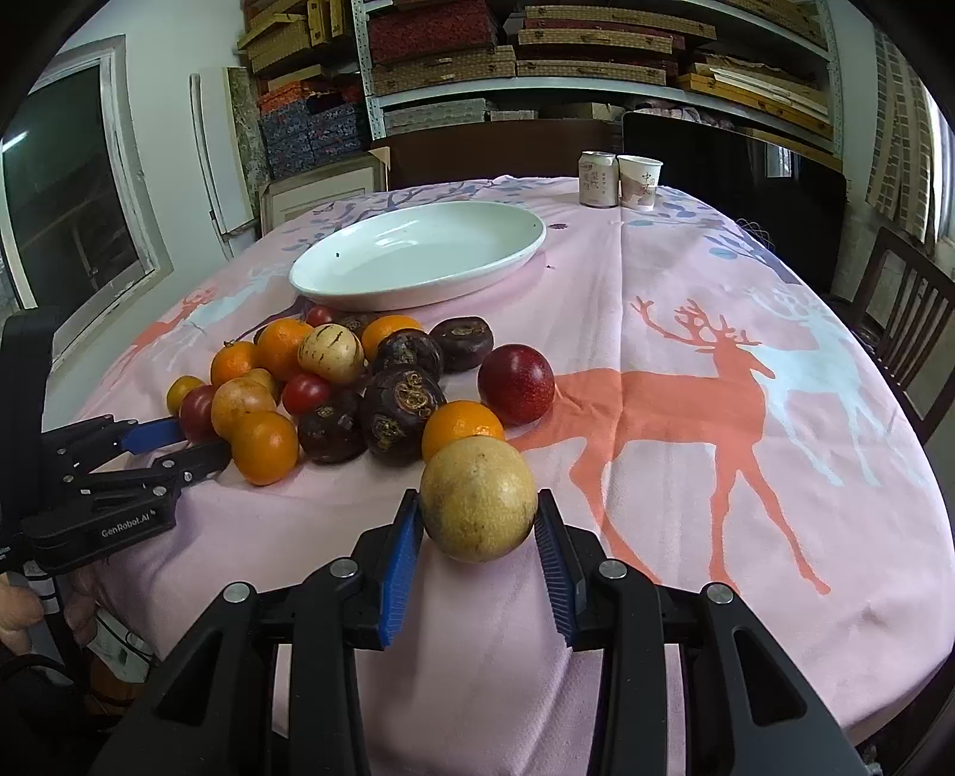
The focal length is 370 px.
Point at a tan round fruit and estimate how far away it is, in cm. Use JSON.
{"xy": [478, 499], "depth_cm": 9.6}
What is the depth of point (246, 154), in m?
1.125
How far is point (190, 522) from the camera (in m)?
0.137
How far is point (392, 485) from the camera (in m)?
0.161
